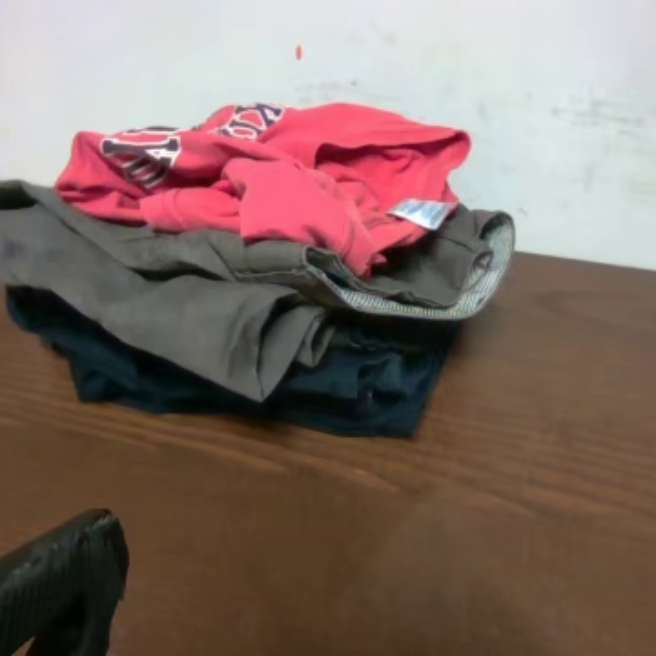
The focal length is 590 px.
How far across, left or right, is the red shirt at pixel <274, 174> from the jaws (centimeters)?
left by 6 cm
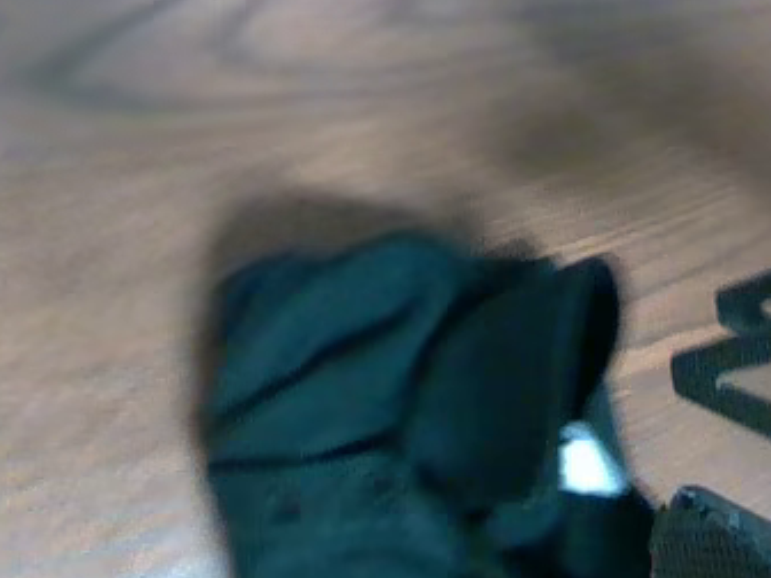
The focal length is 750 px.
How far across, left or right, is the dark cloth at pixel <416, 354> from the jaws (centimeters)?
right by 5 cm
